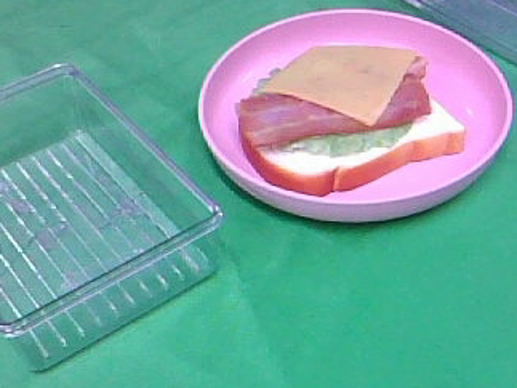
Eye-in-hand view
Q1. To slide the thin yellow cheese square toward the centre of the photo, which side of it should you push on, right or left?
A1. Right.

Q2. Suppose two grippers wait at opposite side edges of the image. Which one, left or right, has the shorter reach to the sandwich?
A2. Right.

